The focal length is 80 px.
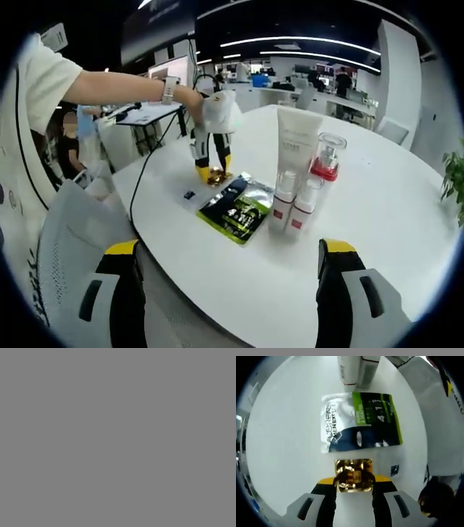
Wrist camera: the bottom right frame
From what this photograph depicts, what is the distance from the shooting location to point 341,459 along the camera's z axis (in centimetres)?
12.8

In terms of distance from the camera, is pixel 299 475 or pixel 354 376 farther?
pixel 299 475

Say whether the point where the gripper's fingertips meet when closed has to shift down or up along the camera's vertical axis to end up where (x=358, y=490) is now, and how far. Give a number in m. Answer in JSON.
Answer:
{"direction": "down", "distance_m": 0.033}

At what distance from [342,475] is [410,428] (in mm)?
180

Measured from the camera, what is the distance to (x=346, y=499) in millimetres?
121

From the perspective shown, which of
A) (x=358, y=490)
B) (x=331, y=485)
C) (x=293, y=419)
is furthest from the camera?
(x=293, y=419)

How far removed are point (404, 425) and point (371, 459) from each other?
11.0cm

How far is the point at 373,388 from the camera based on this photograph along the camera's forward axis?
145 millimetres

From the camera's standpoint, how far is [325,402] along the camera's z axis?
136 mm

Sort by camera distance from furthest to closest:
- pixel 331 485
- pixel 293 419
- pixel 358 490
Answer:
pixel 293 419 → pixel 358 490 → pixel 331 485

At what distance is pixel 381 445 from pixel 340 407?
10.5 cm

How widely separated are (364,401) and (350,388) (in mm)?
39

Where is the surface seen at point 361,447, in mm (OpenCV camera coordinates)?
(17, 10, 127)

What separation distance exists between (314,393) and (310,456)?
0.14 meters

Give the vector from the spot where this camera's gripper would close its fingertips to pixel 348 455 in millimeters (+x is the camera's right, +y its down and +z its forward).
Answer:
(-3, -26, 5)

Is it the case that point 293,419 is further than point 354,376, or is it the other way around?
point 293,419

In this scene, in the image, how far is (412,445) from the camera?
0.448ft

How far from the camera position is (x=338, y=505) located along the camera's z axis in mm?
118

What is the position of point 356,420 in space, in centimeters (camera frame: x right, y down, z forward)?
(0.9, -3.7, 13.1)

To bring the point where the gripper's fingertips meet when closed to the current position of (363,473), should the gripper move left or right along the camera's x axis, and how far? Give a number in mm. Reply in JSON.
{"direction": "right", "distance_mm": 21}

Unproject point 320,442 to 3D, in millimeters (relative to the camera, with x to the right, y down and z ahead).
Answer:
(-55, 2, 128)

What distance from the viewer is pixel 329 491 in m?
0.07

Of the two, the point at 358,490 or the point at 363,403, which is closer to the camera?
the point at 358,490

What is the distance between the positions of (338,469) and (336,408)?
0.360 ft

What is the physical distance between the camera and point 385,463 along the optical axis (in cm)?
13.0

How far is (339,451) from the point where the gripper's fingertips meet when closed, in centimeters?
3.8

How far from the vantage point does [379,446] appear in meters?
0.13
